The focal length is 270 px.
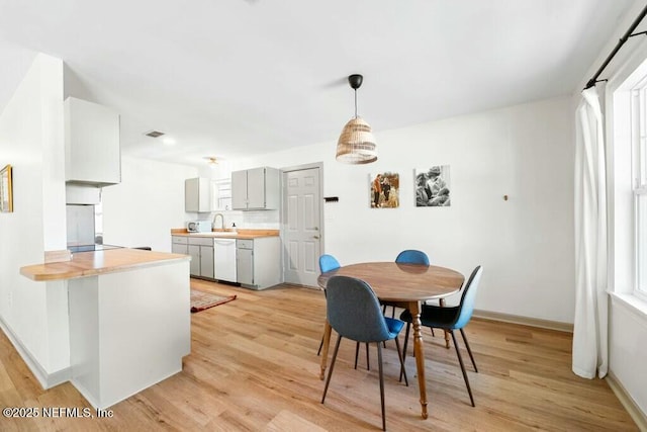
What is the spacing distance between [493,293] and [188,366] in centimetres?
320

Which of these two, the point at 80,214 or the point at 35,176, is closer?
the point at 35,176

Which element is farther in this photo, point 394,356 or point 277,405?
point 394,356

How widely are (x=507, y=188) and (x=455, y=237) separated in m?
0.78

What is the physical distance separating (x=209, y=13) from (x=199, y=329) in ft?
9.26

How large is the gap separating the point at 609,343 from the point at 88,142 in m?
4.24

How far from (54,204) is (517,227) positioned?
424 centimetres

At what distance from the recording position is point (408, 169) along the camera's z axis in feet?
11.8

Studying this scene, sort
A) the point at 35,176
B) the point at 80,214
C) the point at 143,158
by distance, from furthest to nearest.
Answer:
the point at 143,158, the point at 80,214, the point at 35,176

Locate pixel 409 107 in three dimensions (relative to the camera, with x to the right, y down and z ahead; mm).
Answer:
(969, -1213, 2977)

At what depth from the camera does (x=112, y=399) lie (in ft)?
5.65

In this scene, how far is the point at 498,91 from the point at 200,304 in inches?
170

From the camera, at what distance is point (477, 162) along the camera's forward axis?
3.13 m

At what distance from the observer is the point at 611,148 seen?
74.4 inches

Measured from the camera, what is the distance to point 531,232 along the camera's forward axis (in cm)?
287

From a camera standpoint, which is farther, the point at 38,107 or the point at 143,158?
the point at 143,158

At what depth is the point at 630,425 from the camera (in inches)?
59.9

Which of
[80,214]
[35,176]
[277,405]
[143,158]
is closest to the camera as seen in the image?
[277,405]

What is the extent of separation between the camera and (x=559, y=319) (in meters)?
2.74

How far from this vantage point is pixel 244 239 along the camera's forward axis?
446 centimetres

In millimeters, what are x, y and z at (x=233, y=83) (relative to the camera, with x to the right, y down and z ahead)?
(-809, -1184, 2373)

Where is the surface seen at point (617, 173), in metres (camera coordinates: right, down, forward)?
(2.05, -0.30, 1.85)

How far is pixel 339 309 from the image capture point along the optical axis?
1.65 m
